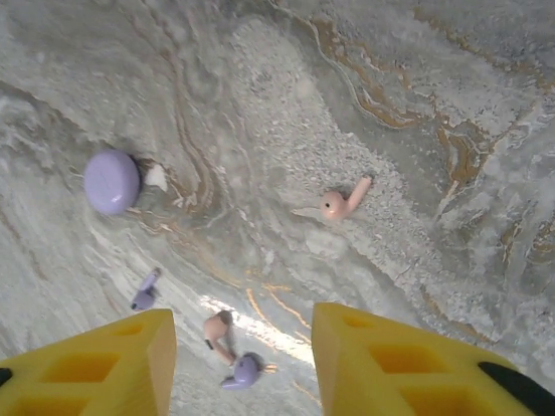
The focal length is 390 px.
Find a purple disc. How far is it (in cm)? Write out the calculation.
Position in the image: (113, 180)
Edges: (112, 150), (112, 214)
Apparent span = 214 - 150 = 64 px
True span: about 4.8 cm
Distance = focal length * true span / apparent span = 390 * 4.8 / 64 = 29.2 cm
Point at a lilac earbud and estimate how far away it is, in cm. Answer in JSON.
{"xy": [247, 368], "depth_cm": 24.8}
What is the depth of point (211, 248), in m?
0.268
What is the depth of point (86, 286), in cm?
33.2
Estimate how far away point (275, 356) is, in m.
0.245
